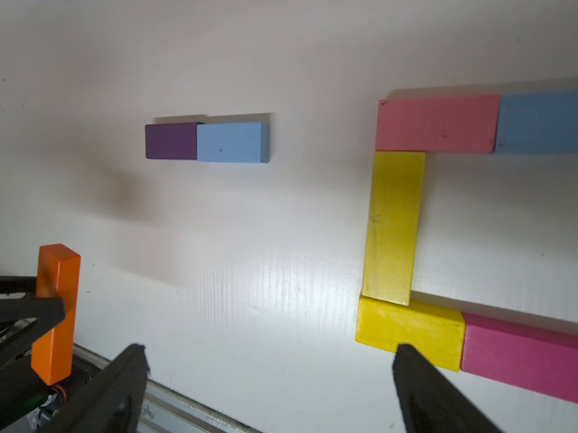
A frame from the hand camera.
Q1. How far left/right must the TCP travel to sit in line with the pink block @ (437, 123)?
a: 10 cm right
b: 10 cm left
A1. a: 10 cm right

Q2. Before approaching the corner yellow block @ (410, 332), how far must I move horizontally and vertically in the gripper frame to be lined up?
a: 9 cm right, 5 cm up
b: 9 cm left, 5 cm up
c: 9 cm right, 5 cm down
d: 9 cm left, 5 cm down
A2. c: 9 cm right, 5 cm down

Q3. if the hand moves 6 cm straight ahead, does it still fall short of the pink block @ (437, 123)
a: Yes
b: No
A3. a: Yes

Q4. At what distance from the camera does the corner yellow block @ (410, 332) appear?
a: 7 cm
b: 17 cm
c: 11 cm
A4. b: 17 cm

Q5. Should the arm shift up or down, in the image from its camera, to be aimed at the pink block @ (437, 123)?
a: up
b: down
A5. a: up

